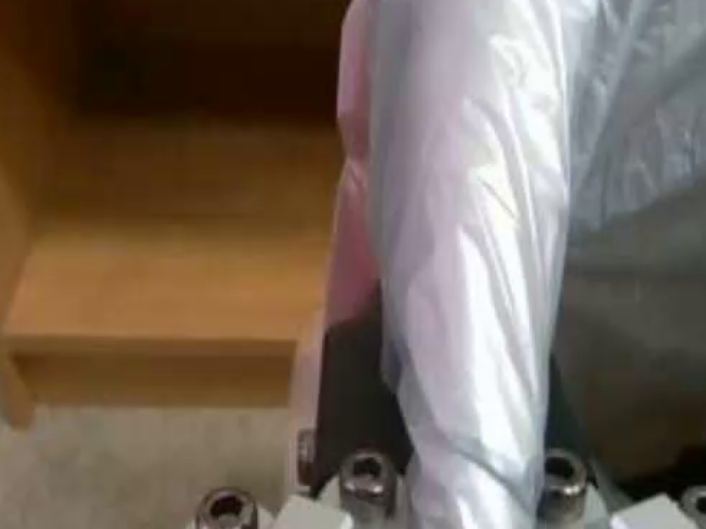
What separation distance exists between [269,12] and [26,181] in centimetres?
26.7

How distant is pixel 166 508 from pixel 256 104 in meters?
0.276

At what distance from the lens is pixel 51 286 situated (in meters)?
0.478

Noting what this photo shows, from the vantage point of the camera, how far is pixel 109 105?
0.605 meters

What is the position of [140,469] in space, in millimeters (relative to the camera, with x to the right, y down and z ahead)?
(-144, 104, 477)

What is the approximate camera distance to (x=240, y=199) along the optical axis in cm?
54.4

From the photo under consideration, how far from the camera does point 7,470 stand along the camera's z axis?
18.65 inches

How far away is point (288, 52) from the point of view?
67.3 centimetres

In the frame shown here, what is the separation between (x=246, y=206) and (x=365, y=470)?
0.445 meters

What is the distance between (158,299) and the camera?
1.569ft

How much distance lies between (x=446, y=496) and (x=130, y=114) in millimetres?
559

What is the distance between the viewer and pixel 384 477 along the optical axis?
4.05 inches

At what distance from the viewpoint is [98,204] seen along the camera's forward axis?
1.735 feet

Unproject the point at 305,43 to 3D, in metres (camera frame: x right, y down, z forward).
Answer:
(-0.045, -0.159, 0.683)

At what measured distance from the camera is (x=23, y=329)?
45.5cm

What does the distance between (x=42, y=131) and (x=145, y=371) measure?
0.157m

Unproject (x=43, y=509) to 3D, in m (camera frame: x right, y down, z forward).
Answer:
(-0.202, 0.120, 0.458)
